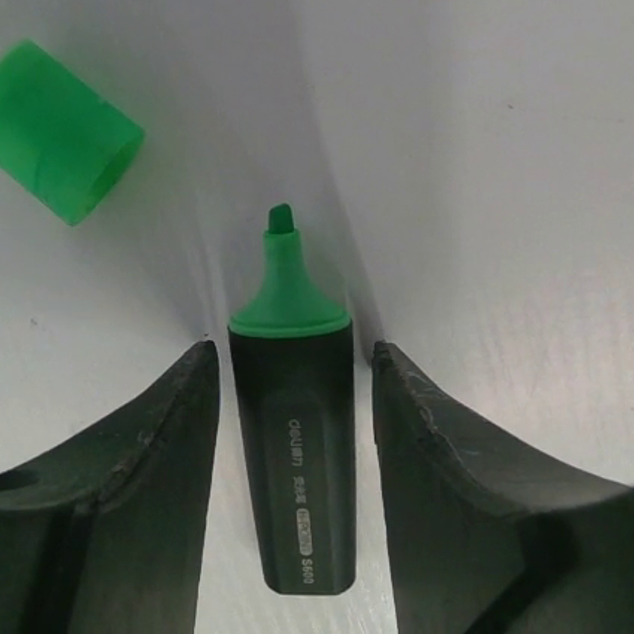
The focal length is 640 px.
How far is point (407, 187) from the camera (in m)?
0.140
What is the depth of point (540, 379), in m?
0.150
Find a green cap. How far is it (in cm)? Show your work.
Position in the image: (41, 123)
Endpoints: (12, 177), (87, 85)
Span in pixels = sqrt((87 - 12)^2 + (177 - 85)^2) = 119 px
Actual span ≈ 2.6 cm
Depth = focal length * actual span / span in pixels = 640 * 2.6 / 119 = 14.0 cm
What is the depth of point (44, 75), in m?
0.131
